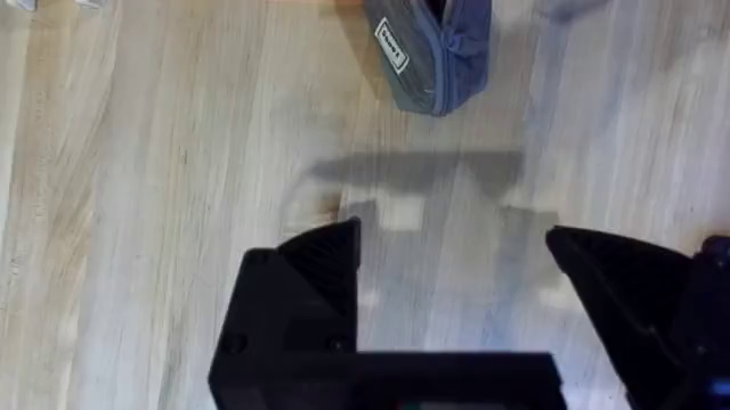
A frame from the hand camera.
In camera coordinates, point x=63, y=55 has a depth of 386mm.
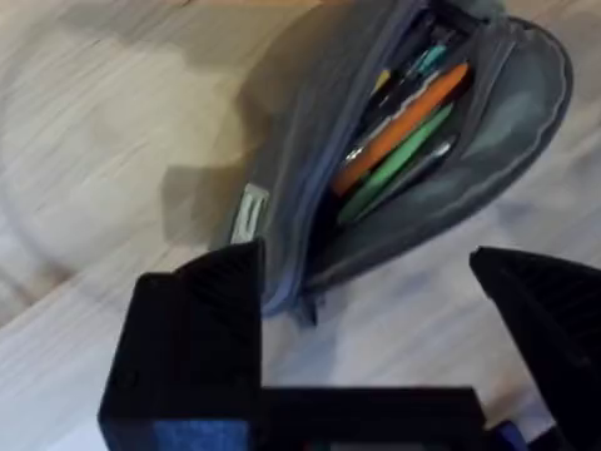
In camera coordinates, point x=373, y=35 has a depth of 212mm.
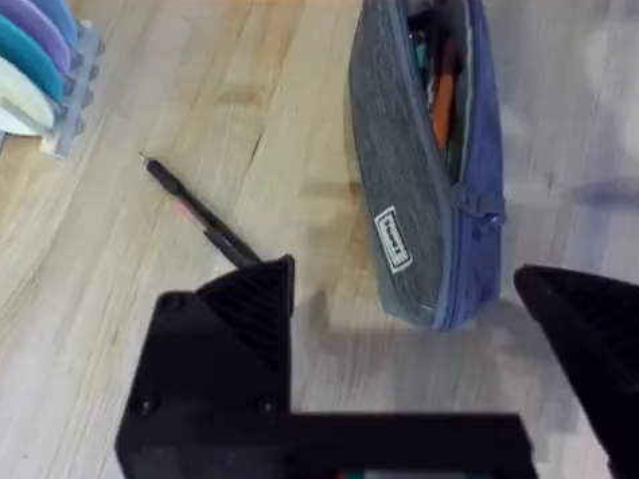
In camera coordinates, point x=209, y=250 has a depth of 360mm.
